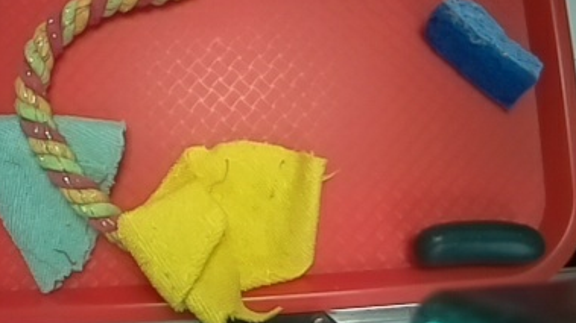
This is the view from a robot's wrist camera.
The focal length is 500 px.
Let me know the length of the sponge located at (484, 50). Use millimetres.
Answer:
close to 65 mm
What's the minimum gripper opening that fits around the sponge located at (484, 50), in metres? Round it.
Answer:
Maybe 0.03 m.
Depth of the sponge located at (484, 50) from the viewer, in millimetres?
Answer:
The sponge located at (484, 50) sits about 254 mm away.
